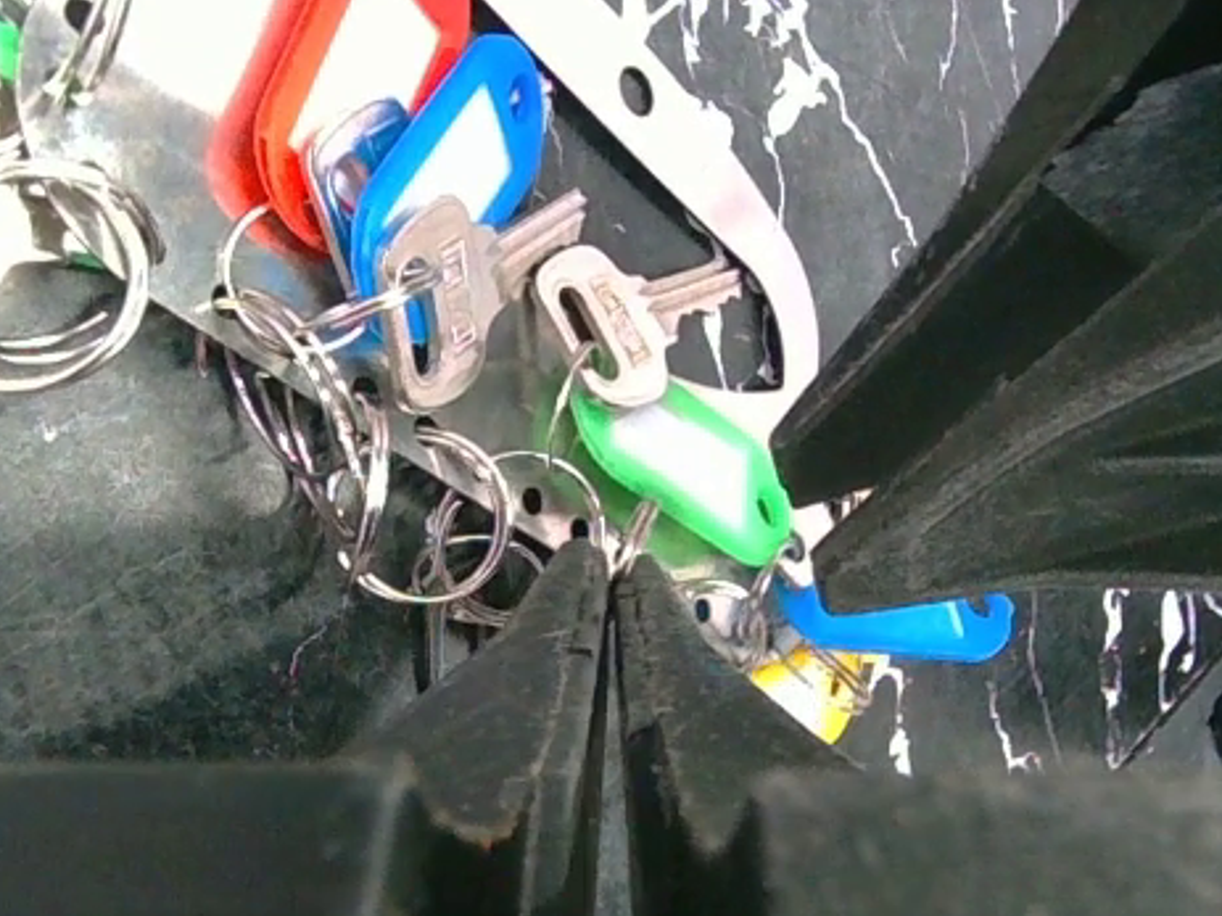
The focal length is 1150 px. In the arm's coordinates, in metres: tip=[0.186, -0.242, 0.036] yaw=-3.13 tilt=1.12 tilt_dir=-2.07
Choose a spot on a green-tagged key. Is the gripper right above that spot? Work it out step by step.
Green-tagged key: at (674, 452)
Going straight down, the gripper lands at: (495, 563)
Error right in the picture ≈ 0.011 m
Error up in the picture ≈ 0.016 m
Picture right, in the arm's axes = (cos(yaw), sin(yaw)) = (cos(-3.13), sin(-3.13)) = (-1.000, -0.012)
Picture up, in the arm's axes = (-sin(yaw), cos(yaw)) = (0.012, -1.000)
Move = error right × picture right + error up × picture up = 0.011 × (-1.000, -0.012) + 0.016 × (0.012, -1.000) = (-0.011, -0.016) m
Goal = tip + move = (0.186, -0.242) + (-0.011, -0.016) = (0.175, -0.258) m
Length of the move = √((-0.011)² + (-0.016)²) = 0.019 m
Lined up (within 0.02 m)? 0.019 < 0.02, so yes
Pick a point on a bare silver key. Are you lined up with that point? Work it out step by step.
Bare silver key: at (479, 257)
Going straight down, the gripper lands at: (495, 563)
Error right in the picture ≈ -0.018 m
Error up in the picture ≈ 0.040 m
Picture right, in the arm's axes = (cos(yaw), sin(yaw)) = (cos(-3.13), sin(-3.13)) = (-1.000, -0.012)
Picture up, in the arm's axes = (-sin(yaw), cos(yaw)) = (0.012, -1.000)
Move = error right × picture right + error up × picture up = -0.018 × (-1.000, -0.012) + 0.040 × (0.012, -1.000) = (0.018, -0.040) m
Goal = tip + move = (0.186, -0.242) + (0.018, -0.040) = (0.204, -0.282) m
Length of the move = √(0.018² + (-0.040)²) = 0.044 m
Lined up (within 0.02 m)? 0.044 ≥ 0.02, so no
